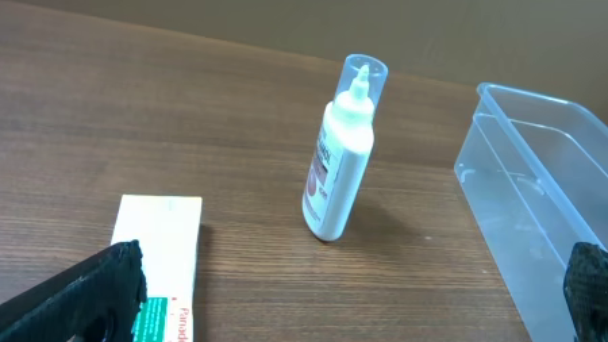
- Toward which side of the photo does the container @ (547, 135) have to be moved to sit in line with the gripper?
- Left.
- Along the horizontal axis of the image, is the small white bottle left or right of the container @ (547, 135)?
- Left.
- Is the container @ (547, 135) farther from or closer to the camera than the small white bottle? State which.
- Farther.
